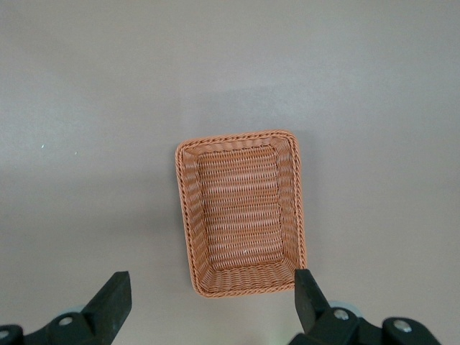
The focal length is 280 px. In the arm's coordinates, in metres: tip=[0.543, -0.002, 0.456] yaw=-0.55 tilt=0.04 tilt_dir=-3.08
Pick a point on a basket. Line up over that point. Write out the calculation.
Basket: pixel (238, 180)
Spot straight below the gripper: (231, 172)
Offset right in the image: about 0.016 m
Offset up in the image: about -0.016 m
Image right, in the arm's axes = (cos(yaw), sin(yaw)) = (cos(-0.55), sin(-0.55)) = (0.853, -0.523)
Image up, in the arm's axes = (-sin(yaw), cos(yaw)) = (0.523, 0.853)
Move = offset right * image right + offset up * image up = 0.016 * (0.853, -0.523) + (-0.016) * (0.523, 0.853) = (0.005, -0.022) m
New position = tip + move = (0.543, -0.002) + (0.005, -0.022) = (0.548, -0.024) m
Distance to move = sqrt(0.005^2 + (-0.022)^2) = 0.023 m
Lined up before the move (within 0.02 m)? 0.023 >= 0.02, so no
